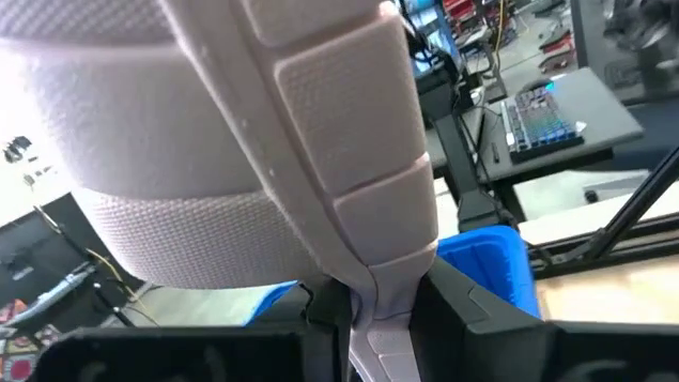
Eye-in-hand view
Depth reading at the point at column 166, row 323 (centimeters)? Just the number.
Answer:
377.1
Depth reading at the point at column 414, row 271 (centimeters)? Just the number.
Answer:
7.9
Depth reading at the point at column 567, row 244 (centimeters)? Just the number.
Answer:
60.3
Depth reading at the point at column 296, row 316 (centimeters)? Just the number.
Answer:
6.1
Depth reading at the point at column 469, row 255 (centimeters)? Just the number.
Answer:
47.0
Depth reading at the point at column 366, row 329 (centimeters)? Just the number.
Answer:
8.8
